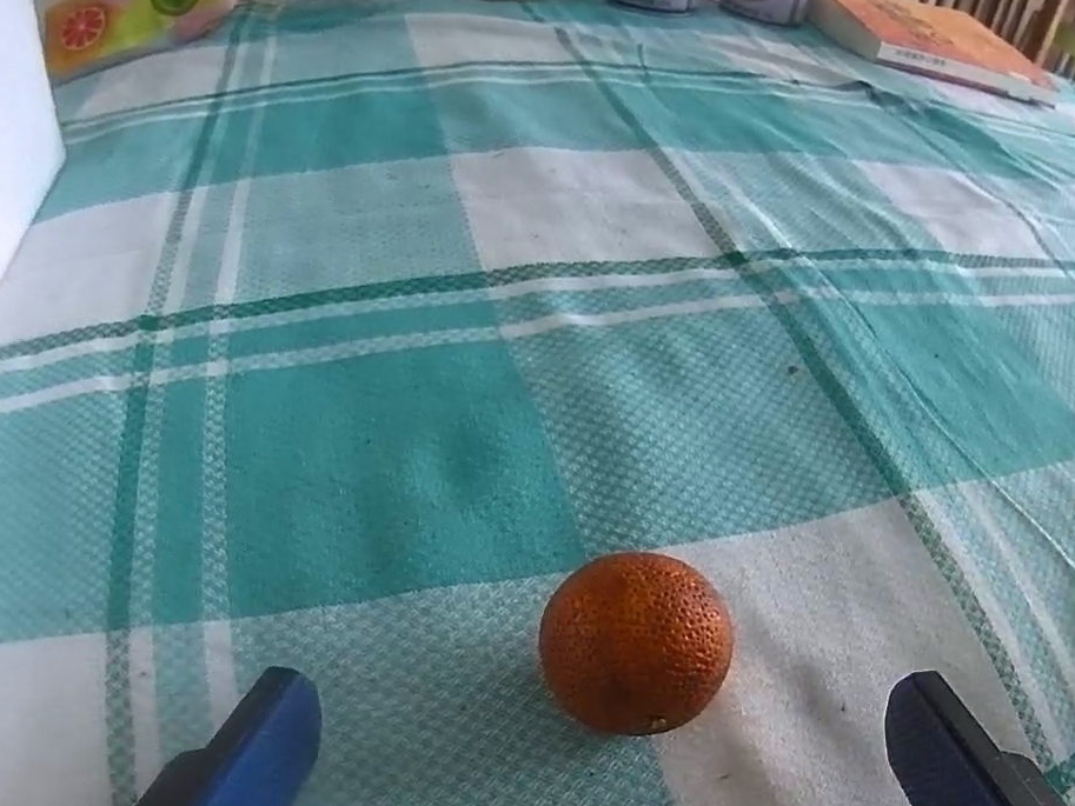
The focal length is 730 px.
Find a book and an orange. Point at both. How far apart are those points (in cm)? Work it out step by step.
Book: at (914, 37), depth ≈ 42.1 cm
Orange: at (632, 637), depth ≈ 11.1 cm
Gap across the image ≈ 40.6 cm
Depth gap = 42.1 − 11.1 = 31.0 cm
Distance = √(gap across the image² + depth gap²) = √(40.6² + 31.0²) = 51.1 cm
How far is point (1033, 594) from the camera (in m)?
0.156
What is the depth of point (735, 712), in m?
0.130
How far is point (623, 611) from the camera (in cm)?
11.2
